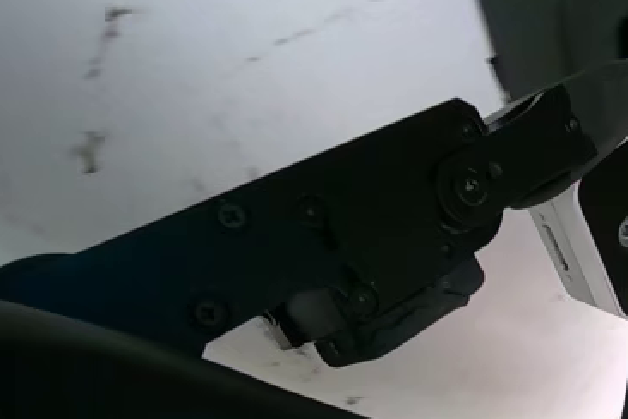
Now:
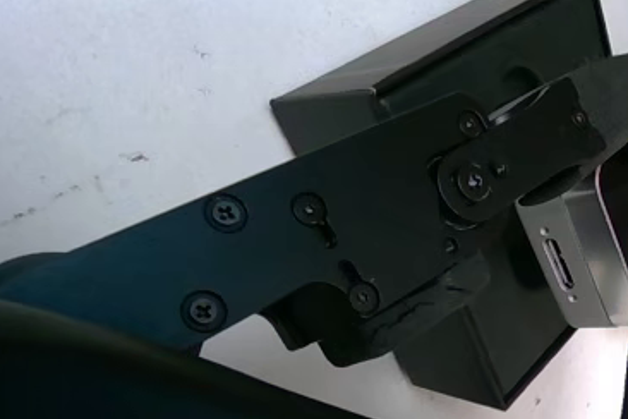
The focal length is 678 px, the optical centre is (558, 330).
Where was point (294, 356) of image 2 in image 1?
hidden
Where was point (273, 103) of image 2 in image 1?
out of view
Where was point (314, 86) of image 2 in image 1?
out of view
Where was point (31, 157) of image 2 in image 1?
out of view
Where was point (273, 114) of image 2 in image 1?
out of view
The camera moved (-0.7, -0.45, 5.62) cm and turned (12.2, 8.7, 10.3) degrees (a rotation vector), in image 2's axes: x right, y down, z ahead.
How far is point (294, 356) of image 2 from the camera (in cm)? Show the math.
Same point in image 1: hidden, so can't triangulate
Estimated depth ≈ 16.9 cm
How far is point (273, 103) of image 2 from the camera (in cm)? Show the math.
Same point in image 1: out of view, so can't triangulate
Estimated depth ≈ 15.6 cm
